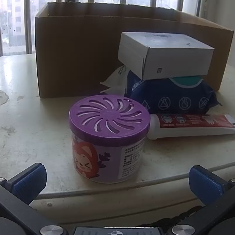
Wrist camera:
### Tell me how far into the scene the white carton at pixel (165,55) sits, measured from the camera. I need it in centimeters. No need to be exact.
The white carton at pixel (165,55) sits about 20 cm away.

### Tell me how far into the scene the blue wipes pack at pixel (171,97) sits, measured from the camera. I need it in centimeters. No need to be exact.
The blue wipes pack at pixel (171,97) sits about 22 cm away.

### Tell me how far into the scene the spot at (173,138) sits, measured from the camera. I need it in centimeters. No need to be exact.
The spot at (173,138) sits about 22 cm away.

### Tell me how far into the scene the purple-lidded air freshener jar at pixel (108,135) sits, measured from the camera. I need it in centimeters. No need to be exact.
The purple-lidded air freshener jar at pixel (108,135) sits about 14 cm away.

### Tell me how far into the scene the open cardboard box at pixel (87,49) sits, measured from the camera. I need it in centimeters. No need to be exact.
The open cardboard box at pixel (87,49) sits about 23 cm away.

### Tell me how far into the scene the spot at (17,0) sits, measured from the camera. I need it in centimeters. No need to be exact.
The spot at (17,0) sits about 74 cm away.

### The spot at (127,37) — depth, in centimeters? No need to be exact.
Around 22 cm.

